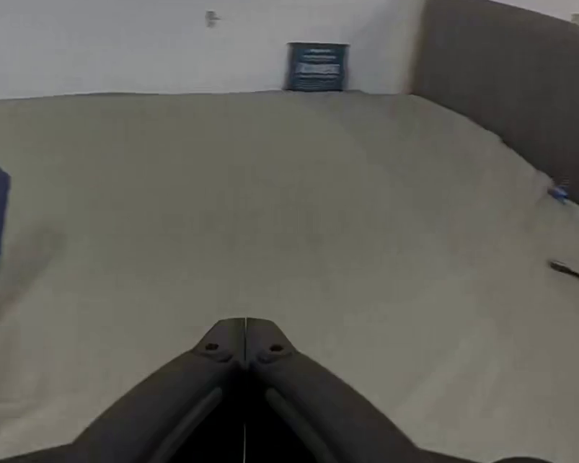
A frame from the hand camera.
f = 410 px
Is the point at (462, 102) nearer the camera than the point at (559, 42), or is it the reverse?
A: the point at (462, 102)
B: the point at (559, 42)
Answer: B
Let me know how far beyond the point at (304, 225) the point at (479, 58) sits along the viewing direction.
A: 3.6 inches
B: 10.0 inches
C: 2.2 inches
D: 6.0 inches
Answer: B
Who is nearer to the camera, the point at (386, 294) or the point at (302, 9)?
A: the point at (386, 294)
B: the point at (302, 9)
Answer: A
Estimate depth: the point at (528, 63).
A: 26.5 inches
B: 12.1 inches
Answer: A
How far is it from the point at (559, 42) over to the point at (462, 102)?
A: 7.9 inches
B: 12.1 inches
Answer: B
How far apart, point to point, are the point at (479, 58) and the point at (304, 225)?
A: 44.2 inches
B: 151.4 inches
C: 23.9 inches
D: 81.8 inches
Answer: C
